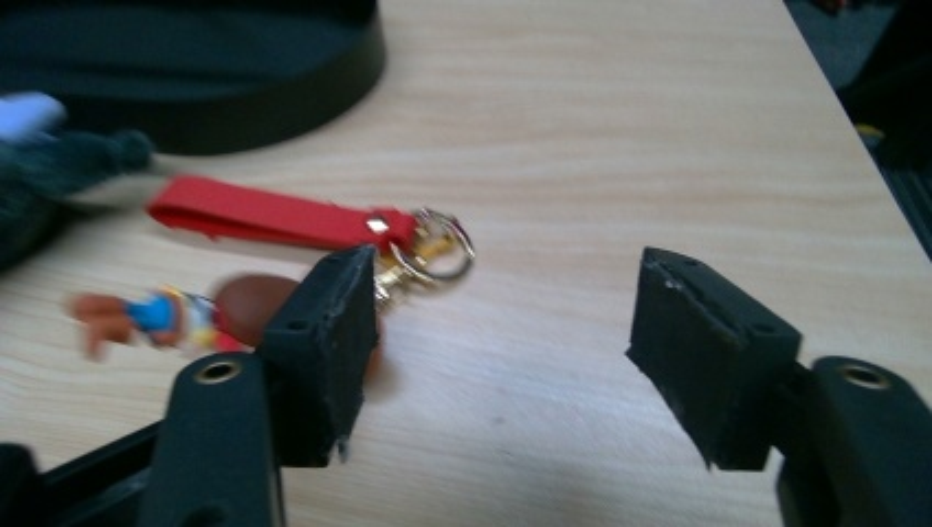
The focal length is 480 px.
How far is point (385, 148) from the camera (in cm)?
21.7
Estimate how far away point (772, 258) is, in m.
0.170
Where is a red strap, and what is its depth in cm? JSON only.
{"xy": [205, 205], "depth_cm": 17.8}
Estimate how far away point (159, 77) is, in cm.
26.1
